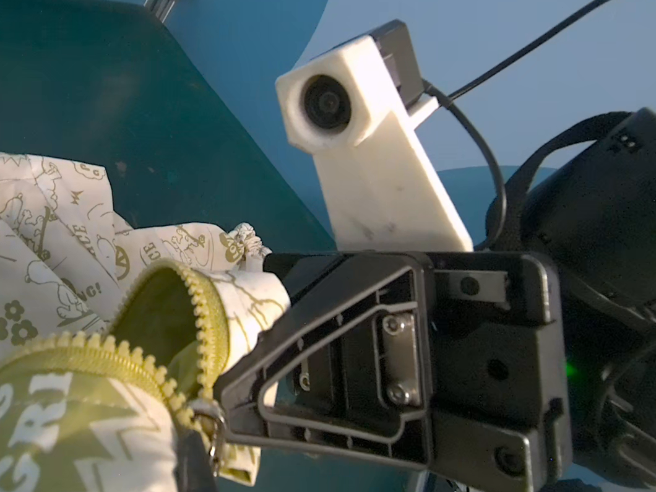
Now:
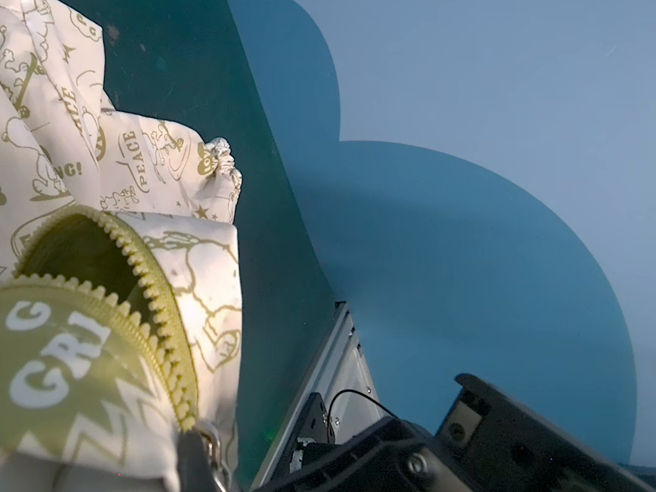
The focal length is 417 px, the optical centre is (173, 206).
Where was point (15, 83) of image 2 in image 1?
[34, 233]
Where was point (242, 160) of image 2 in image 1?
[270, 237]
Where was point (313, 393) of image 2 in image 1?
[438, 470]
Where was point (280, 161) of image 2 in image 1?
[322, 227]
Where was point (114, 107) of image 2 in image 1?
[132, 226]
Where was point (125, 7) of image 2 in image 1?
[130, 143]
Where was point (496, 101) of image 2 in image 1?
[511, 98]
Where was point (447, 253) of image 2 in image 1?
hidden
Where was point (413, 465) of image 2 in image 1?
moved
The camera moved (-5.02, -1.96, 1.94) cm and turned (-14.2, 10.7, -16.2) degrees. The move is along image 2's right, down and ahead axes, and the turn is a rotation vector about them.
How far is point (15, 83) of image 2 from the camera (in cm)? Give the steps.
Same point in image 1: (34, 233)
Lens distortion: small, but non-square pixels can throw off triangulation
Depth by eye: about 25.5 cm
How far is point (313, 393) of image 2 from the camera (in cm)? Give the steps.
Same point in image 1: (438, 470)
Lens distortion: small, but non-square pixels can throw off triangulation
Depth by eye: about 51.2 cm
